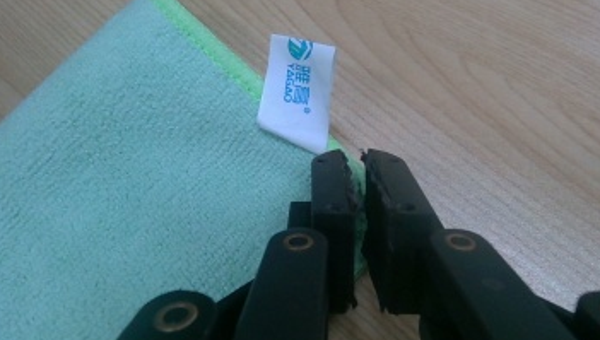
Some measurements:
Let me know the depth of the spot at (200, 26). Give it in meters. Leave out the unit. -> 0.141
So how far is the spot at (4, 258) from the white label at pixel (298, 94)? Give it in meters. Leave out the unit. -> 0.094
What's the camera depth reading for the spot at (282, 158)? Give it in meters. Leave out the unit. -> 0.100
